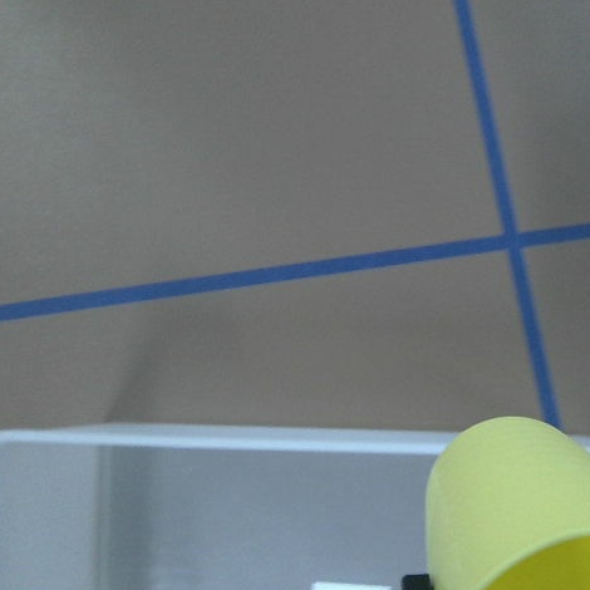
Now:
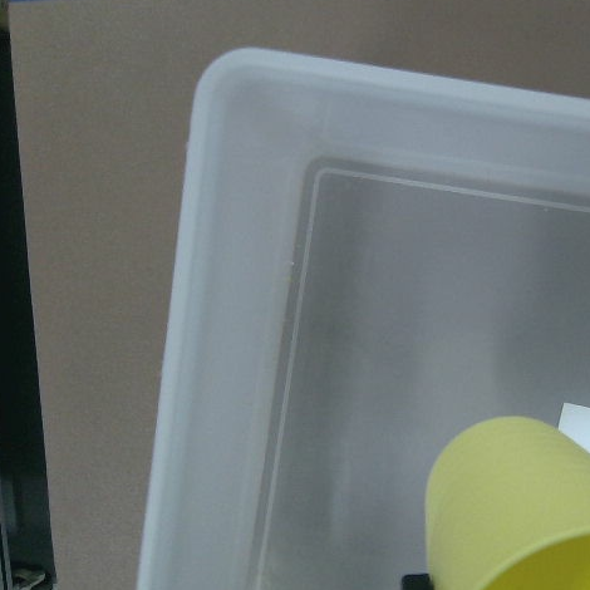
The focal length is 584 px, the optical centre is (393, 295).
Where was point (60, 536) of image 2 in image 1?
out of view
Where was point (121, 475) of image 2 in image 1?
out of view
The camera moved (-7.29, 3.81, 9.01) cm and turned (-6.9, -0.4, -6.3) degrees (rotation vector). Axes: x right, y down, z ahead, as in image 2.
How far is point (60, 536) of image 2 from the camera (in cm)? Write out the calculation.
In image 1: out of view, so can't triangulate
Estimated depth ≈ 27.6 cm
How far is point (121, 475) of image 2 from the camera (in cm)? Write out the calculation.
In image 1: out of view, so can't triangulate
Estimated depth ≈ 27.1 cm
